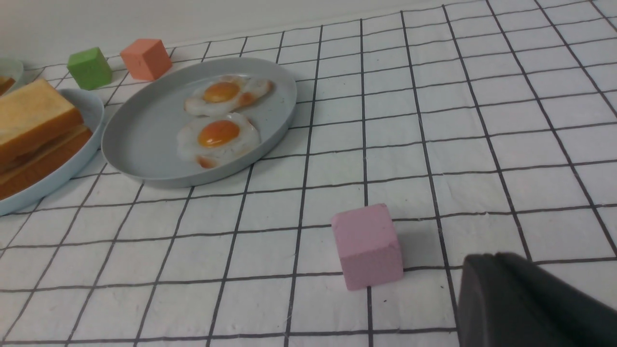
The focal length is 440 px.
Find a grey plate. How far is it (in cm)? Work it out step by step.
Pixel: (138, 146)
Endpoints: (108, 161), (295, 86)
Apparent span = √((295 − 108)² + (161 − 86)²) = 201 px
Real span ≈ 18.3 cm
Depth = focal length × real span ÷ apparent span = 440 × 18.3 ÷ 201 = 40.1 cm
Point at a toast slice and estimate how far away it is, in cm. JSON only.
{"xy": [48, 158], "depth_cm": 41.2}
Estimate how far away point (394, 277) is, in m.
0.265
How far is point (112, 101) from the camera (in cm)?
50.2
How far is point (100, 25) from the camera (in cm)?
58.2
